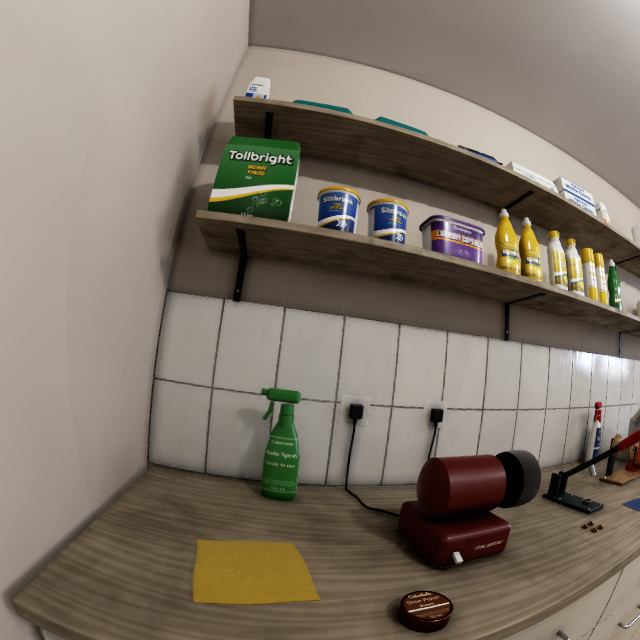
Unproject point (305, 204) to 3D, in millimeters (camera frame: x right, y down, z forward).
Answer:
(-43, -340, 912)

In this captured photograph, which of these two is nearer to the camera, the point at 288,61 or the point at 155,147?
the point at 155,147

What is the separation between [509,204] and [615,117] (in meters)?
0.900

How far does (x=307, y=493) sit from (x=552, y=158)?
1792 mm

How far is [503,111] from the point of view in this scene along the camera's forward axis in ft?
3.688

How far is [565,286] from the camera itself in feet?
2.713

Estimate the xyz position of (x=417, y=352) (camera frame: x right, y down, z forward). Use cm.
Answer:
(28.2, 9.4, 90.5)

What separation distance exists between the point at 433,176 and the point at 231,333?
0.786 metres

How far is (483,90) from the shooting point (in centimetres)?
104.1

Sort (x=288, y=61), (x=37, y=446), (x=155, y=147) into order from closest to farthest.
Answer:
(x=37, y=446), (x=155, y=147), (x=288, y=61)

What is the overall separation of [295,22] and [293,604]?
5.228 ft

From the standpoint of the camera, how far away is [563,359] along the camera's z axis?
1.017 meters

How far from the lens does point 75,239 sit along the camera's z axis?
35.1 cm

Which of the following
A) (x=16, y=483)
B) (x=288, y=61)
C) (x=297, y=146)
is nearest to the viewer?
(x=16, y=483)

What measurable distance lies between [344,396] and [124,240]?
0.648m

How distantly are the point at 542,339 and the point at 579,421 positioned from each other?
1.421 feet

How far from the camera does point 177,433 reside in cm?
76.0

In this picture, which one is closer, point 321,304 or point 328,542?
point 328,542

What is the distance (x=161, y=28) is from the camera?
362 mm

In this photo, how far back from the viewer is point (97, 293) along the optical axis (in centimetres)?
44.2

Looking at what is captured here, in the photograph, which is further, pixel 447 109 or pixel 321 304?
pixel 447 109

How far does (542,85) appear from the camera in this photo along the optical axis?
2.923 feet

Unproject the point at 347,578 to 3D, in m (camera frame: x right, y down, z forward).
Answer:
(0.041, 0.390, 0.380)
